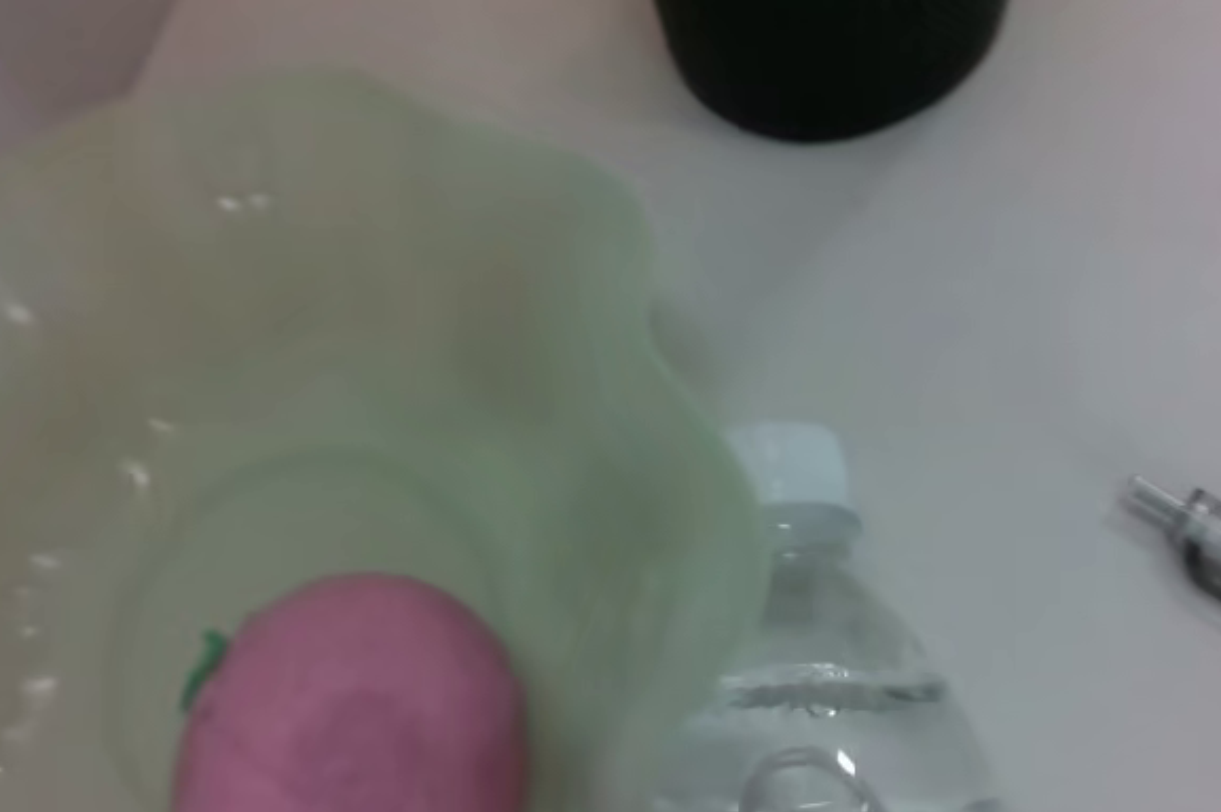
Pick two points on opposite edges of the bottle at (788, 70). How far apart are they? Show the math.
Physical span: about 6.4 cm
Edges: (680, 70), (972, 70)
Apparent span = 972 - 680 = 292 px
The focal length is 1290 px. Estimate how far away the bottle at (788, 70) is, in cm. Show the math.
Distance from the camera = focal length * physical span / apparent span = 1290 * 6.4 / 292 = 28.3 cm
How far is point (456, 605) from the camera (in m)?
0.24
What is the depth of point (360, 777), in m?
0.21
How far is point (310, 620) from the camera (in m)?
0.22
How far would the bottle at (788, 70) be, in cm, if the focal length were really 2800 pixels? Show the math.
Distance from the camera = focal length * physical span / apparent span = 2800 * 6.4 / 292 = 61.4 cm
